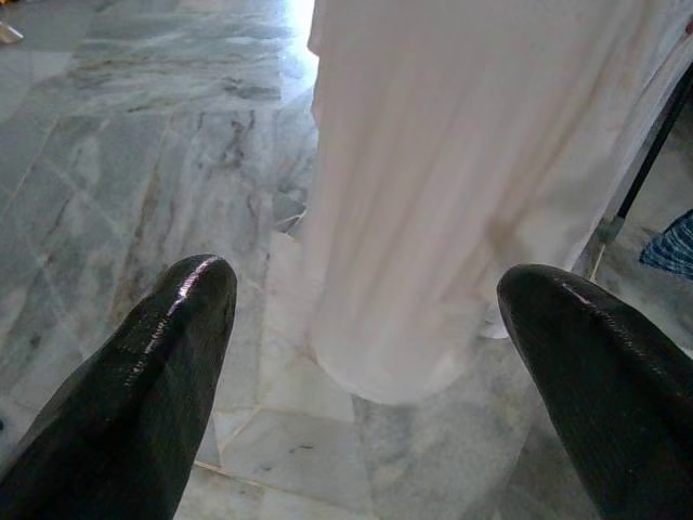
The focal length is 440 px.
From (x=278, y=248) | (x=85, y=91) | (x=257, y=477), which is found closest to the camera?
(x=257, y=477)

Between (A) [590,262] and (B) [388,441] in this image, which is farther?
(A) [590,262]

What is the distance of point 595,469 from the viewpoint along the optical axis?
0.235ft

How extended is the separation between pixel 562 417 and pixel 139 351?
74 mm

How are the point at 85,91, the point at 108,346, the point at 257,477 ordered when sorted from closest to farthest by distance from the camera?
the point at 108,346 → the point at 257,477 → the point at 85,91

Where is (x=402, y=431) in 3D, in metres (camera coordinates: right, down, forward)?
(0.089, 0.300, 0.749)

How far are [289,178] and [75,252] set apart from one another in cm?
49.1

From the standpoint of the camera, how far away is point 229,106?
3.933ft

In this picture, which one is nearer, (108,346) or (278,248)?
(108,346)

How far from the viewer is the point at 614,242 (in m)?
1.008

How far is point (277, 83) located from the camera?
49.98 inches

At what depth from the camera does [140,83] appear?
4.058 feet

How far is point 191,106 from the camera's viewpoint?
46.84 inches

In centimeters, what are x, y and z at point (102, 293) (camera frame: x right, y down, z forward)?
(-49.4, 6.9, 85.7)

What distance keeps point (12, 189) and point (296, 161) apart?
655 mm

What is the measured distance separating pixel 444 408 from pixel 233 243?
1.783 ft

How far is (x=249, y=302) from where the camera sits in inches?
33.86

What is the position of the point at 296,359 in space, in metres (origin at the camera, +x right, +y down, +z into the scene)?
(-0.101, 0.186, 0.803)

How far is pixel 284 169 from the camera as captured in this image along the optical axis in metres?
1.070

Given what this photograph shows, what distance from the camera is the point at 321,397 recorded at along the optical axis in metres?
0.770

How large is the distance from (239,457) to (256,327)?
23.0 centimetres

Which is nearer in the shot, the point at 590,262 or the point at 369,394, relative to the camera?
the point at 369,394

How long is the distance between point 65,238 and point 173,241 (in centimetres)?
23.1
